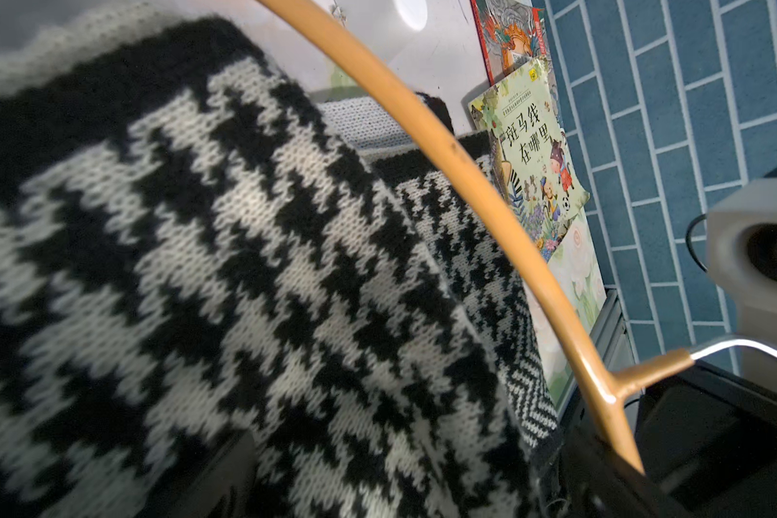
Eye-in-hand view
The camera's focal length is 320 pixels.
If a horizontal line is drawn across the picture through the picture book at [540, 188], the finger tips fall below it.
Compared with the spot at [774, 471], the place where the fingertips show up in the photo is higher.
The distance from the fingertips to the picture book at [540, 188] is 34 cm.
